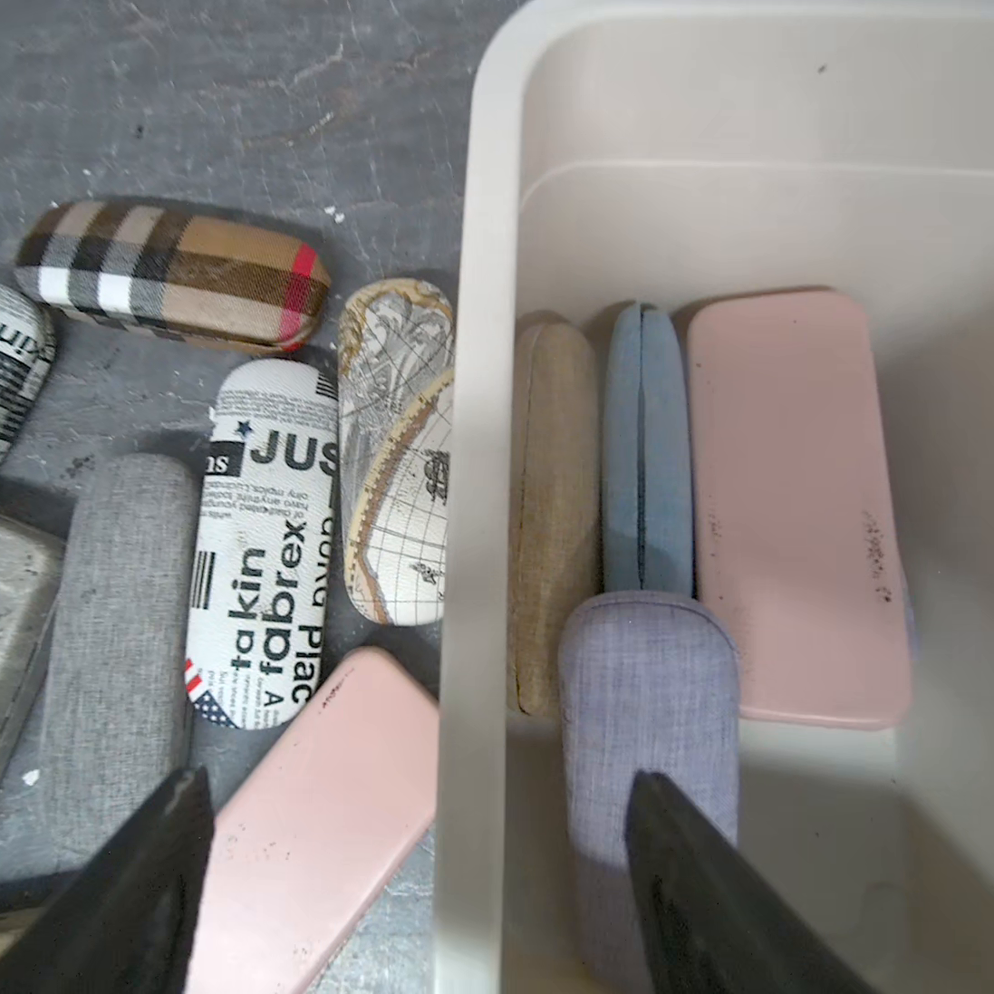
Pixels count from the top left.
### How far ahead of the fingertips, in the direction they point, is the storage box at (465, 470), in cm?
5.6 centimeters

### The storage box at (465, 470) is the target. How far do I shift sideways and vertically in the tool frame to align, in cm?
Right: 0.7 centimeters, up: 2.4 centimeters

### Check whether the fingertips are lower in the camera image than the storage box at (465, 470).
Yep

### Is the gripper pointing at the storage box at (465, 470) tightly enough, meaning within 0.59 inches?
Nope

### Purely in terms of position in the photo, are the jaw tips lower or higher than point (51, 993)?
Higher

